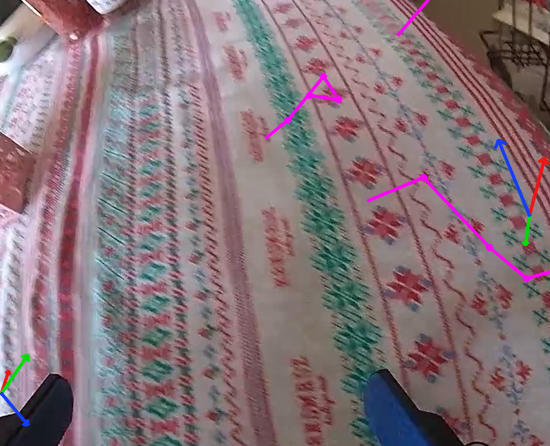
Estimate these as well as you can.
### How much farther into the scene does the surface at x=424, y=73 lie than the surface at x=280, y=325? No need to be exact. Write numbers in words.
three centimetres

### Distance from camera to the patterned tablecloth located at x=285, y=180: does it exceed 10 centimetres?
yes

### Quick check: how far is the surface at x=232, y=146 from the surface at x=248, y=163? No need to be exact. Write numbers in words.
two centimetres

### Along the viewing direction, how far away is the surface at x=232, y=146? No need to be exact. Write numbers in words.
twenty-one centimetres

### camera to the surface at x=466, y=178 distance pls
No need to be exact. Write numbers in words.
fifteen centimetres

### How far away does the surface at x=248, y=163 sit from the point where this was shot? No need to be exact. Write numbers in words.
twenty centimetres

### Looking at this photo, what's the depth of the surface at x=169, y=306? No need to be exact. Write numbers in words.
seventeen centimetres

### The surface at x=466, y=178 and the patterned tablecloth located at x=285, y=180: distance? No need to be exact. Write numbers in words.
nine centimetres

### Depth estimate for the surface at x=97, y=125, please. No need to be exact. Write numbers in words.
twenty-seven centimetres

